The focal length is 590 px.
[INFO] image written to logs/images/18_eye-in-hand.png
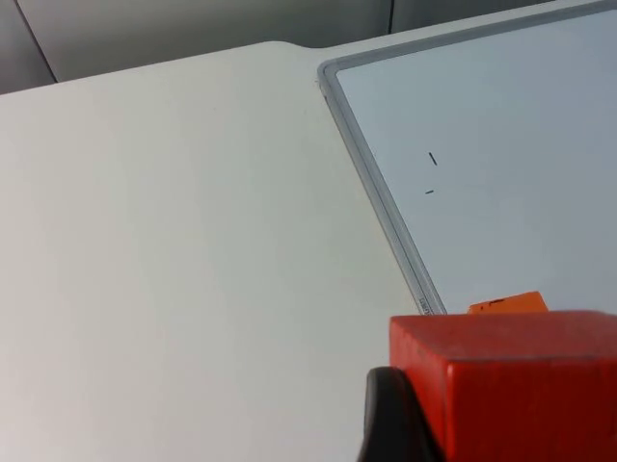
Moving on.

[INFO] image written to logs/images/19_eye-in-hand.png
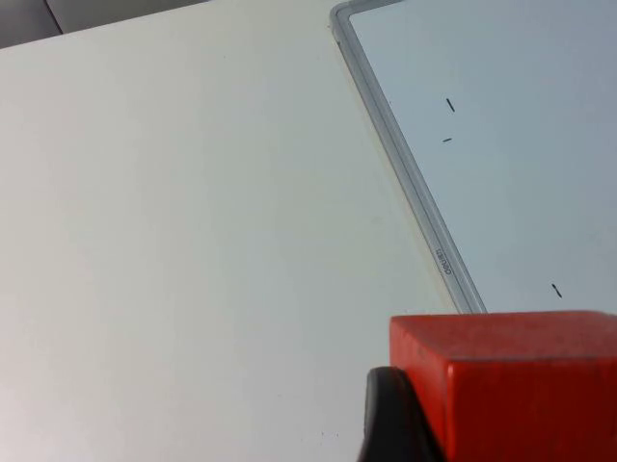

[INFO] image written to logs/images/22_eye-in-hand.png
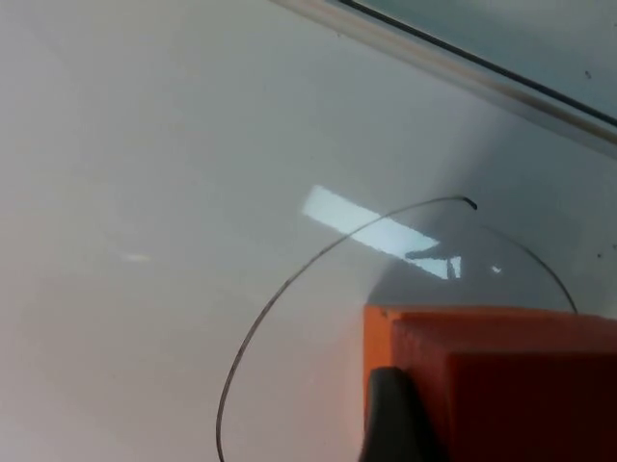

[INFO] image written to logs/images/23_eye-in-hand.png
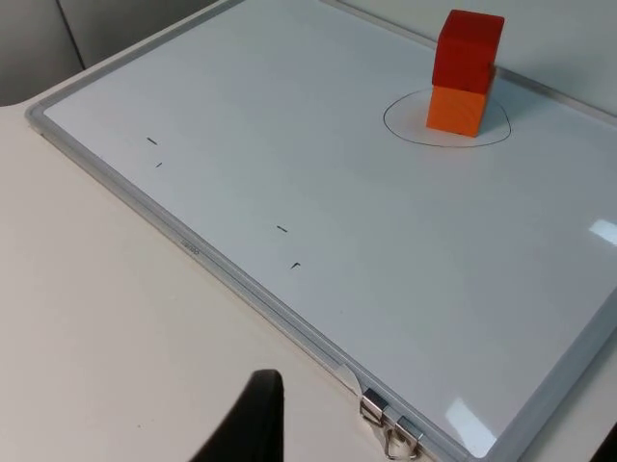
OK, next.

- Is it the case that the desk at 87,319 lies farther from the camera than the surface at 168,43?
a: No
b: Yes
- a: No
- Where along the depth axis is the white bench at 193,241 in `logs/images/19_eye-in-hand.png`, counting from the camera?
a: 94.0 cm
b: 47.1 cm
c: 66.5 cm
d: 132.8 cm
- b: 47.1 cm
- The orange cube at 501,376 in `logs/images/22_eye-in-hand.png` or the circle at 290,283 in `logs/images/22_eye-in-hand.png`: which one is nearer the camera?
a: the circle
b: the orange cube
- b: the orange cube
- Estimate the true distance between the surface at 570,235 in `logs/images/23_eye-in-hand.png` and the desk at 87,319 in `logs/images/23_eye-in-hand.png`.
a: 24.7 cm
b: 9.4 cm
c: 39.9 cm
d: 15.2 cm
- c: 39.9 cm
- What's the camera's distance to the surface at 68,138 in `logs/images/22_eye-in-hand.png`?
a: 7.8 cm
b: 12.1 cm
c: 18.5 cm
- c: 18.5 cm
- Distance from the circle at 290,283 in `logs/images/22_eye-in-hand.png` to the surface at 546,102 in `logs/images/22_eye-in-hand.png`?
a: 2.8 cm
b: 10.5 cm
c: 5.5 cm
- b: 10.5 cm
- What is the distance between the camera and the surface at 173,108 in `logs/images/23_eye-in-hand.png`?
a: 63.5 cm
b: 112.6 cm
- a: 63.5 cm
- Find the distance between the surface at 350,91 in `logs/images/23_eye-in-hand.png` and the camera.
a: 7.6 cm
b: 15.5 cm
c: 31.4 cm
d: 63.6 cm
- d: 63.6 cm
